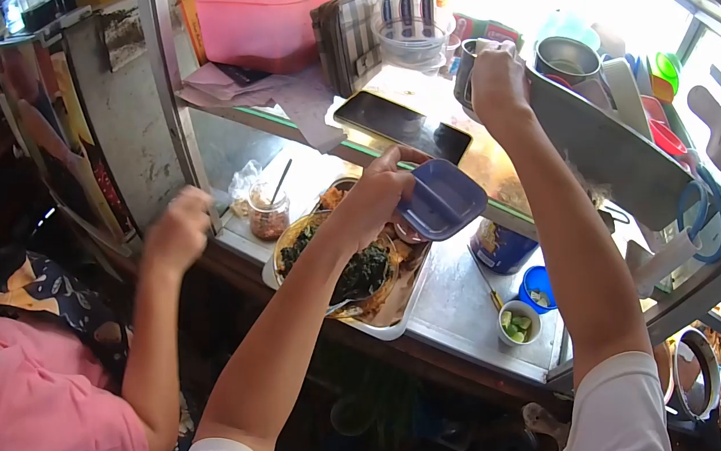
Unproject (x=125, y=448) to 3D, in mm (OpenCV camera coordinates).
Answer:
(-253, 230, 255)

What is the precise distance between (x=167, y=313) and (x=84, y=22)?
0.495m

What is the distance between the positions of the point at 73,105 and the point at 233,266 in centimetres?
50.1

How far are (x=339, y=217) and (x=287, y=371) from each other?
14.7 cm

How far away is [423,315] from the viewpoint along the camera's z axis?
2.126 ft

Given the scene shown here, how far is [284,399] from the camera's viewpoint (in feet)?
0.970

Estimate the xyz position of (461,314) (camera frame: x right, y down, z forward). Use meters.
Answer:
(0.198, 0.174, 0.661)

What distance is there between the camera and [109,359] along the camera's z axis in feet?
1.198

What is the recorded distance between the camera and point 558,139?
1.230 ft

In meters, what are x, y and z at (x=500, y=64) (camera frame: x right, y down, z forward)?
(0.144, -0.169, 0.322)

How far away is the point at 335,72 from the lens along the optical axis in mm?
429

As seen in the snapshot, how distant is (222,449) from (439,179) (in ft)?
1.074

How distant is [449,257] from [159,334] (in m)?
0.576

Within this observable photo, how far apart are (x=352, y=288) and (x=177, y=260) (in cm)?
30.1

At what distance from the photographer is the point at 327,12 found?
1.227ft

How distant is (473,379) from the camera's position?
60.9 cm

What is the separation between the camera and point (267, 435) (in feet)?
0.907

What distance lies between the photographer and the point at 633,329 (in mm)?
209
